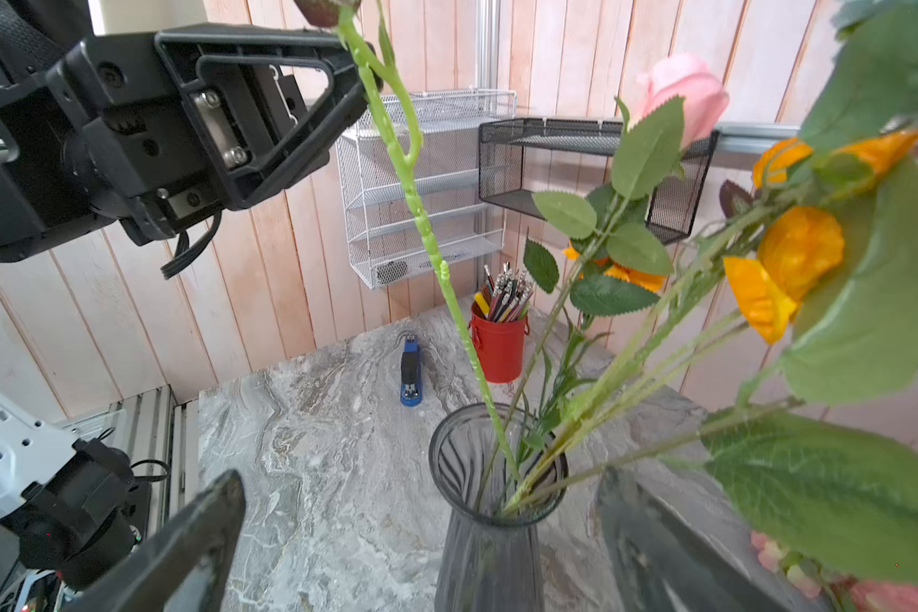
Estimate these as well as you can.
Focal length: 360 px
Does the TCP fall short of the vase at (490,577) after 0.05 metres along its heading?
Yes.
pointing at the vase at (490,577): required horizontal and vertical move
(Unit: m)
0.051 right; 0.233 down
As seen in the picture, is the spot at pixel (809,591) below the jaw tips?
Yes.
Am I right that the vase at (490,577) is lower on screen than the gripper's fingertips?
Yes.
